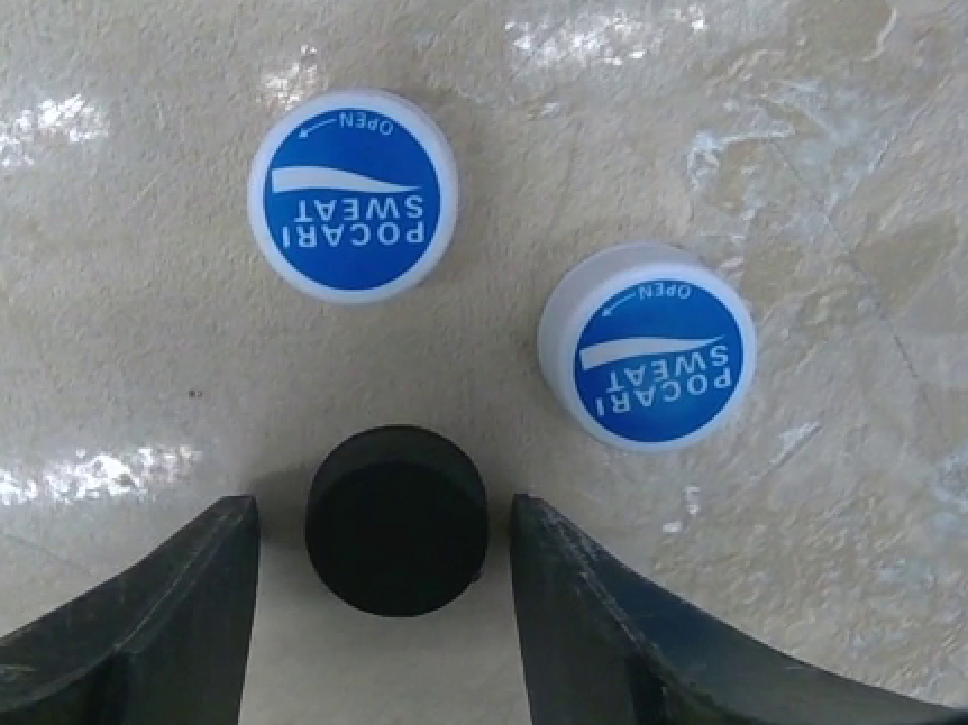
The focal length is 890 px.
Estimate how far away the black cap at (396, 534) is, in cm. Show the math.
True span: about 3.1 cm
Edge pixels: (396, 425), (396, 616)
Span in the image = 616 - 425 = 191 px
Depth = focal length * true span / span in the image = 890 * 3.1 / 191 = 14.4 cm
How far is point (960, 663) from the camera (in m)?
0.159
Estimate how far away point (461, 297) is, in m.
0.140
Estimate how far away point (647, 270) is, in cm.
12.4
